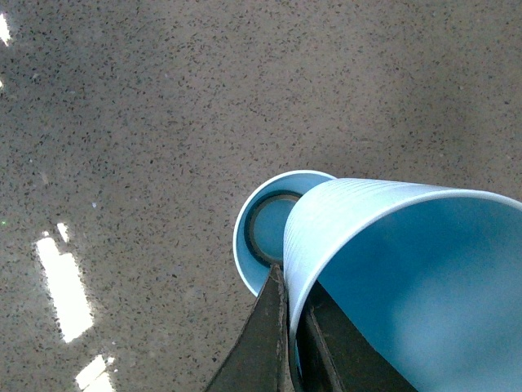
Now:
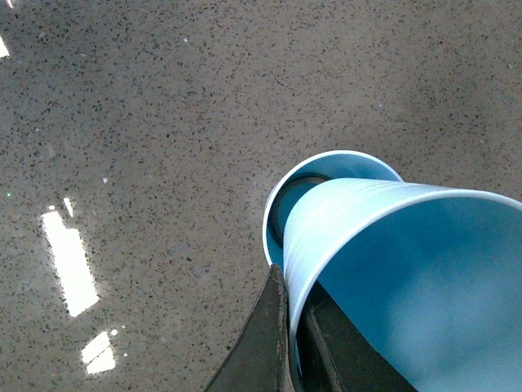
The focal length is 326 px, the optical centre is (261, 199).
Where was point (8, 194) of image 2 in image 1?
[3, 222]
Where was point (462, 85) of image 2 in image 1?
[419, 105]
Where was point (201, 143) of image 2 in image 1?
[182, 167]
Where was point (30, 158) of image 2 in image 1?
[24, 187]
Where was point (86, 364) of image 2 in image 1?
[80, 383]
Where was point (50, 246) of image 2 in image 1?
[43, 268]
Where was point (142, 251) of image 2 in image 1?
[130, 269]
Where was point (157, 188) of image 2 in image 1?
[143, 210]
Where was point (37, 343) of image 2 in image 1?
[31, 362]
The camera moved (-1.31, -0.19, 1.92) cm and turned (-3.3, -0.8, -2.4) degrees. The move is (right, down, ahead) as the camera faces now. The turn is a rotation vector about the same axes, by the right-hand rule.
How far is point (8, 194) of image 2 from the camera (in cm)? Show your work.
In image 1: (3, 222)
Lens distortion: small
Corrected for the turn = (3, 222) rotated by (3.3, 0.8, 2.4) degrees = (10, 192)
Disparity in x = 10 - 8 = 2 px, too small to triangulate
Depth by eye ≈ 21.3 cm
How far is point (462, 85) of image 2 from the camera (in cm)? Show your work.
In image 1: (419, 105)
Lens distortion: small
Corrected for the turn = (419, 105) rotated by (3.3, 0.8, 2.4) degrees = (432, 91)
Disparity in x = 432 - 462 = -30 px
Pixels from centre = 432 - 261 = 171 px
Depth = (focal length * move right - pixels from centre * move ahead) / disparity = (326 * (-1.31) - 171 * 1.92) / (-30) = (-427.06 - 328.32) / (-30) = -755.38 / (-30) = 25.2 cm
